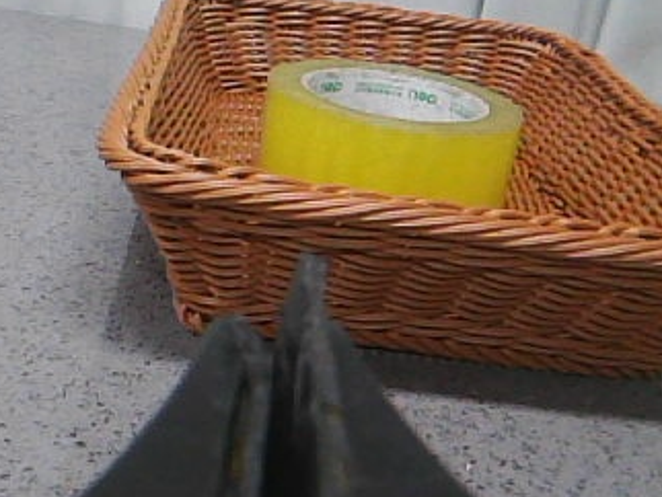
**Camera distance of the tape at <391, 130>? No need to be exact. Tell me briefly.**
38 cm, roughly.

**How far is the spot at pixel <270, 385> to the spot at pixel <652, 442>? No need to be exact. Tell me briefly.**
The distance is about 25 cm.

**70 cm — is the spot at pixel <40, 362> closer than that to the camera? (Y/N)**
Y.

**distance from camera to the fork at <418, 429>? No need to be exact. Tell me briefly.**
I'd need a view that shows the fork, and this one doesn't.

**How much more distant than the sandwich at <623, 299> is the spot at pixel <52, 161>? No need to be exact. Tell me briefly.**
The camera can't see the sandwich from here.

